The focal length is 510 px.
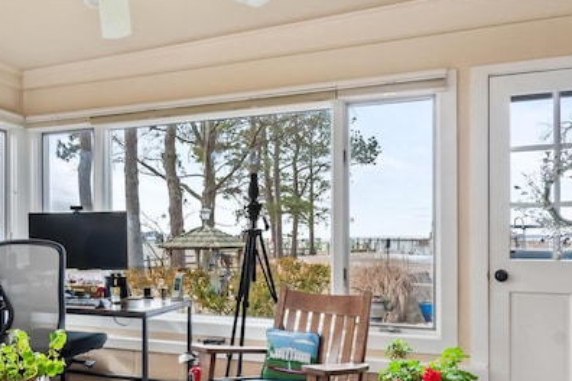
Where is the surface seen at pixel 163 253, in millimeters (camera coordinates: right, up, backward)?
(-886, -455, -3589)

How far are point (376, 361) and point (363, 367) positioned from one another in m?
0.74

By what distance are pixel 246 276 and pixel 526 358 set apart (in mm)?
1600

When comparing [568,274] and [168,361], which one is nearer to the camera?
[568,274]

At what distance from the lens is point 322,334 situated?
2.59 meters

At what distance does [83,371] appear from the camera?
3446 mm

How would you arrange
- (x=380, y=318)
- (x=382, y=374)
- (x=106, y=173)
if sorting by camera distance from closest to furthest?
(x=382, y=374), (x=380, y=318), (x=106, y=173)

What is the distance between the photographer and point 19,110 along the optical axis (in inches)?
153

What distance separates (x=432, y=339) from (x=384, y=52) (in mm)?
1680

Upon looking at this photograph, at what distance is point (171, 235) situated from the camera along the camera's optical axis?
141 inches

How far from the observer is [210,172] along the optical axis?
3563mm

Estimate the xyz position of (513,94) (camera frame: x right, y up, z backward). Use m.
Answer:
(1.21, 0.51, -2.94)

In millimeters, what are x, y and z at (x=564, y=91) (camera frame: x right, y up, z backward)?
(1446, 509, -2890)

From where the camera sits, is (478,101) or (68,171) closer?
(478,101)

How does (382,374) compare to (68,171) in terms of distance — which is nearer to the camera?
(382,374)

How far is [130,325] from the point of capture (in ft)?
11.5

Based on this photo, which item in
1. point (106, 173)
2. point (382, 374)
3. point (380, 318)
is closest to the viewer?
point (382, 374)

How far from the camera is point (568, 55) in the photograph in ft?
9.39

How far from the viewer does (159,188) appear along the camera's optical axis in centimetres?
366

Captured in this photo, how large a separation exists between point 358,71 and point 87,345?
7.65 feet

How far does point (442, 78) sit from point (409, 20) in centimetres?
39

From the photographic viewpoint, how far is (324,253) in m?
3.27

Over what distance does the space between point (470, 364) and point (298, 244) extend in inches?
47.5
